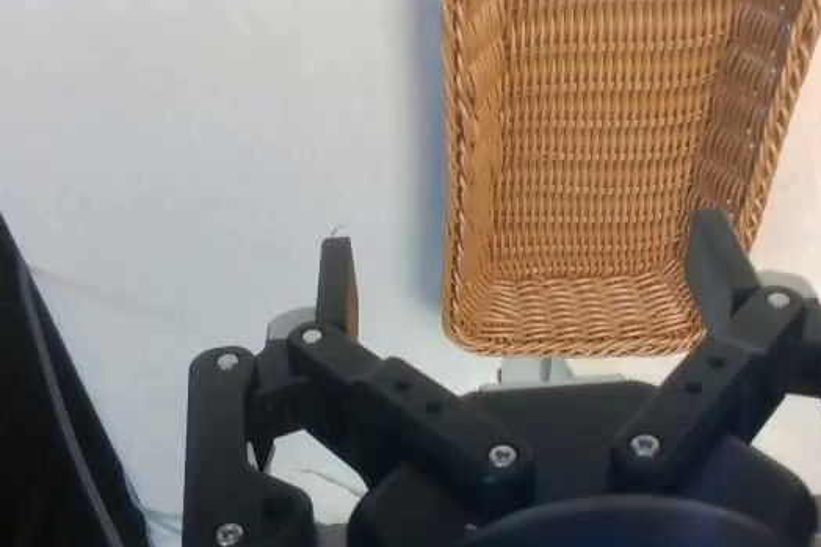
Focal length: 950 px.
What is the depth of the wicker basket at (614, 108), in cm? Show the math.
Physical span ~ 18.7 cm
Edge pixels: (448, 170), (773, 170)
Apparent span = 773 - 448 = 325 px
Distance = focal length * physical span / apparent span = 950 * 18.7 / 325 = 54.7 cm
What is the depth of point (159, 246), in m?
0.681
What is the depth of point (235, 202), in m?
0.652
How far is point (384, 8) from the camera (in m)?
0.551
